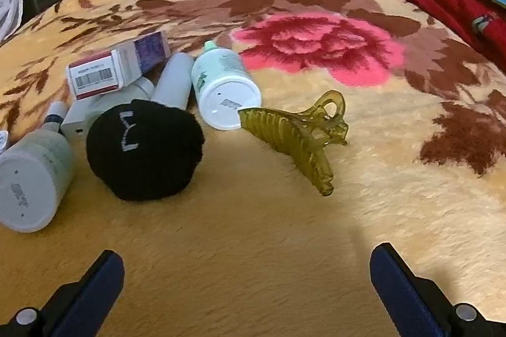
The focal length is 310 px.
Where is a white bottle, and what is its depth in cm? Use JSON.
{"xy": [223, 85], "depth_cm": 21.0}
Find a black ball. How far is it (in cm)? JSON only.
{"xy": [143, 146], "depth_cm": 14.2}
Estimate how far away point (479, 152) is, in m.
0.168
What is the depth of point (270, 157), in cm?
19.4
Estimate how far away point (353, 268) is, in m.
0.122
